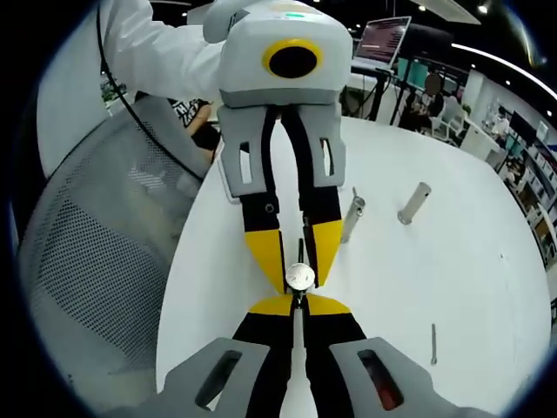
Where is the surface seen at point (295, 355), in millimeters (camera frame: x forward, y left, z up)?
(129, -5, -125)

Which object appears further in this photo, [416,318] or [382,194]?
[382,194]

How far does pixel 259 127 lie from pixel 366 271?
17.6cm

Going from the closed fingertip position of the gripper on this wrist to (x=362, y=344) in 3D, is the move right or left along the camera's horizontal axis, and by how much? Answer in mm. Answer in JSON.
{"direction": "right", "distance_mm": 24}

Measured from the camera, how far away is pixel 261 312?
8.7cm

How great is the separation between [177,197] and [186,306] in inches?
6.35

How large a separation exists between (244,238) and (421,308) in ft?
0.740

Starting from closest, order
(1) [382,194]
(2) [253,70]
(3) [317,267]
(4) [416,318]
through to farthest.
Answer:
(2) [253,70]
(3) [317,267]
(4) [416,318]
(1) [382,194]

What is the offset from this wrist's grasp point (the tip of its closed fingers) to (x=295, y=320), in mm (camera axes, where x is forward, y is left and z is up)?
(25, -1, -36)

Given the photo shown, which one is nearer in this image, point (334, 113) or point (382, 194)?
point (334, 113)

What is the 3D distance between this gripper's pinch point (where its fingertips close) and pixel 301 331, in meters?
0.049

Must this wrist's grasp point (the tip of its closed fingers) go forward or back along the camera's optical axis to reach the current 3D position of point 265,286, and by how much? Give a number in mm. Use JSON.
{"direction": "forward", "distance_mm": 47}

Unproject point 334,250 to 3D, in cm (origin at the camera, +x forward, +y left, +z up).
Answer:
(11.6, -2.9, -2.3)

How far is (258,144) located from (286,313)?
0.098 meters

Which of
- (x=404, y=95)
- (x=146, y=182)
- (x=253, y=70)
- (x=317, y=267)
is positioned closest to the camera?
(x=253, y=70)

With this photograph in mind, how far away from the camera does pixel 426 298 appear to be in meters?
0.160

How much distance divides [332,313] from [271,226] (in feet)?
0.197

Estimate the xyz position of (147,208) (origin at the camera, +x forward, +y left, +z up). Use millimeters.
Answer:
(193, 188, 7)

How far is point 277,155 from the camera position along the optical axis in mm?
317

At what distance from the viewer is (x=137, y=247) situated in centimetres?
16.7

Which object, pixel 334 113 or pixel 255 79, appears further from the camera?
pixel 334 113

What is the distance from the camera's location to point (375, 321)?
14.9 cm

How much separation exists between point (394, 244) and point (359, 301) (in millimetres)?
93

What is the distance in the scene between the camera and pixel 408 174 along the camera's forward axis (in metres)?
0.311

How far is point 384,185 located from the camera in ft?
0.921

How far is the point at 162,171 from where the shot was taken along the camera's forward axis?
0.216 meters

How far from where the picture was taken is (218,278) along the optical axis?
17.4cm
